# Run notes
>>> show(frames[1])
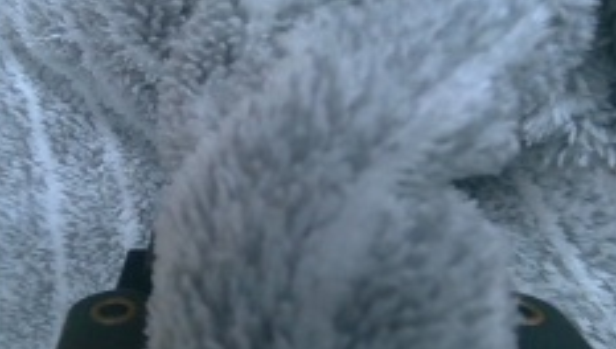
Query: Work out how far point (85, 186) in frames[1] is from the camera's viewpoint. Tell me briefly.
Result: 0.100 meters or so.
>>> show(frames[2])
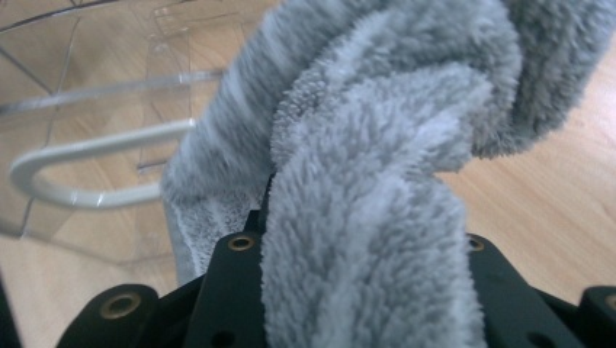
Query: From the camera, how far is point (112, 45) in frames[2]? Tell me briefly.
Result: Roughly 0.319 meters from the viewpoint.
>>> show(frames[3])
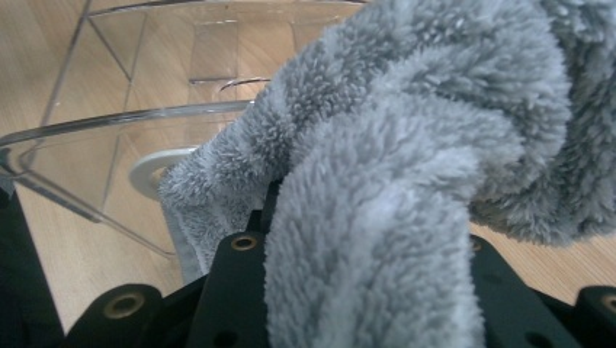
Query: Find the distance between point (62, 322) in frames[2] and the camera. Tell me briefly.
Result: Roughly 0.196 meters from the viewpoint.
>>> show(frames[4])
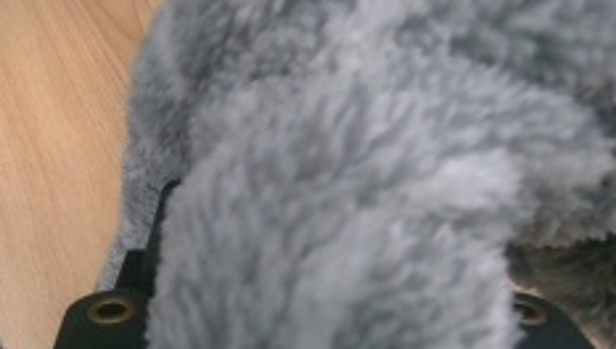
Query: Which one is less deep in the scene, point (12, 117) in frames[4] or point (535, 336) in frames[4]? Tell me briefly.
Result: point (535, 336) in frames[4]
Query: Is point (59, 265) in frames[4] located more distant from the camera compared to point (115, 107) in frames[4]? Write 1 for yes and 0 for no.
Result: 0
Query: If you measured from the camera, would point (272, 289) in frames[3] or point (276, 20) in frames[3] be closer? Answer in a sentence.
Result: Point (272, 289) in frames[3] is closer to the camera.
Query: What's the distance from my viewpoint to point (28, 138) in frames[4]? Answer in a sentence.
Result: It's roughly 0.226 meters from the lens.
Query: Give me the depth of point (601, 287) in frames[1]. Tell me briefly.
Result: Somewhere near 0.110 meters.
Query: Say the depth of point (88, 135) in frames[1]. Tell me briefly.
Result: Estimated at 0.101 meters.
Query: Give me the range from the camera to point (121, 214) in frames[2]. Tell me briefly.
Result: Somewhere near 0.228 meters.
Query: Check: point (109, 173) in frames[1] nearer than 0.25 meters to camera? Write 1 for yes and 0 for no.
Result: 1
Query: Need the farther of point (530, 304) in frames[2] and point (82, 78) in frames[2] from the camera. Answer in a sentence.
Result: Point (82, 78) in frames[2] is the farther one.
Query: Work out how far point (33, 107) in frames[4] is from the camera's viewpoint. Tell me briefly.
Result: About 0.233 meters from the camera.
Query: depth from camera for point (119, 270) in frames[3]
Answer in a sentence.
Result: The depth is 0.204 meters.
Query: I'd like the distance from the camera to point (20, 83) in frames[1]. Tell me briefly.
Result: 0.101 meters or so.
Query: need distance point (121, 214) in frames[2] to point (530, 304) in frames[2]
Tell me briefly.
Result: approx 0.244 meters
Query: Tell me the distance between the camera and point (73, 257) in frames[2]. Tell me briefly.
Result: About 0.216 meters from the camera.
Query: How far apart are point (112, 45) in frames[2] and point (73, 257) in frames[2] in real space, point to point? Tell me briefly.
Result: approx 0.218 meters
